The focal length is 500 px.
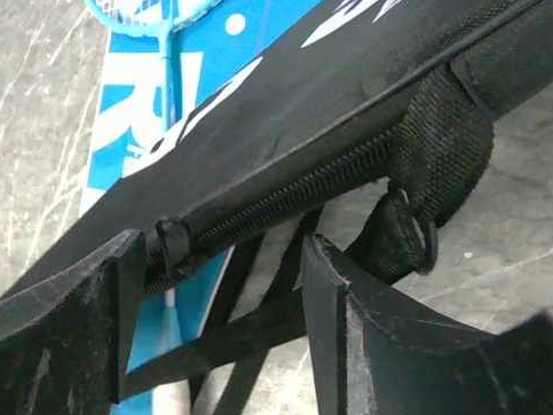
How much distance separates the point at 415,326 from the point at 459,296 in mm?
218

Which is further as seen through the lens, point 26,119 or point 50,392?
point 26,119

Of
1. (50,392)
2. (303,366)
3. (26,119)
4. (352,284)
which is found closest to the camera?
(50,392)

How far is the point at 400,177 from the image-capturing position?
0.117m

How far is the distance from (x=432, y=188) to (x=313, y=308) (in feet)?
0.133

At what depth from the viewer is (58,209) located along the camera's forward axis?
1.485 feet

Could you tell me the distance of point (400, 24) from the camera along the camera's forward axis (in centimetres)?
13.3

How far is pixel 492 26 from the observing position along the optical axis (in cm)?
10.4

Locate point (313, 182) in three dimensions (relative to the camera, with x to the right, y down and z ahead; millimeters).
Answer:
(9, -6, 128)

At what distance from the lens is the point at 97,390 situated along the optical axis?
4.08 inches

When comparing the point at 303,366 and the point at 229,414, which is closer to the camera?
the point at 303,366

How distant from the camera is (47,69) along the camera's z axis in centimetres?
47.6

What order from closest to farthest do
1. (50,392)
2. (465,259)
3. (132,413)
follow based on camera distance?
(50,392), (465,259), (132,413)

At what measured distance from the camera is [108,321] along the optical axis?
0.365ft

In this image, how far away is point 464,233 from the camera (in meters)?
0.278

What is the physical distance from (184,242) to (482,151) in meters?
0.083

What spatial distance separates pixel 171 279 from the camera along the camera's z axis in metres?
0.153

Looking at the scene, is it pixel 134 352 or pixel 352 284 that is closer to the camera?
pixel 352 284

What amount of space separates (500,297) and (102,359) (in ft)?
0.732

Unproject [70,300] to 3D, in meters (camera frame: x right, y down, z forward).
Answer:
(-0.038, 0.017, 0.091)

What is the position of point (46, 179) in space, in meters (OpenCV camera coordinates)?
(-0.223, -0.027, 0.465)

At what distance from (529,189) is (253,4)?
213mm
